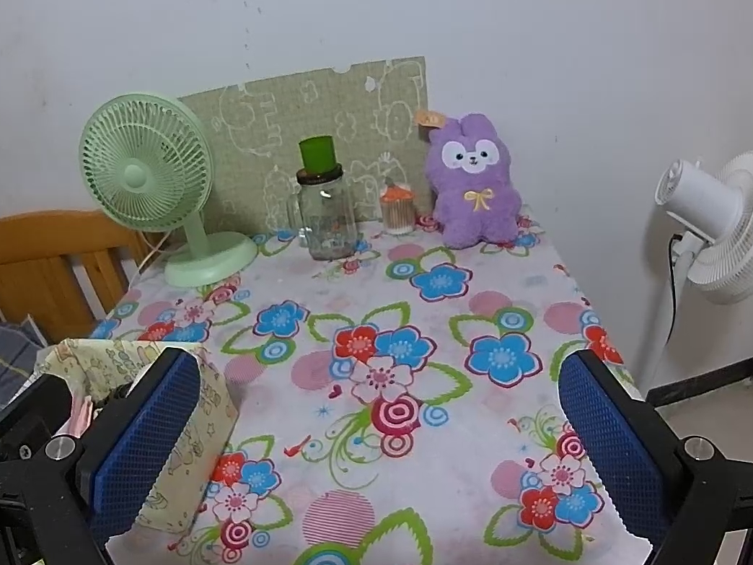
**Question:** If a detector's box slid from the white fan onto the purple plush bunny by mistake, did it slide right or left?
**Answer:** Left.

**Question:** Scanning the image from left to right, is the white fan passed before the purple plush bunny?
**Answer:** No.

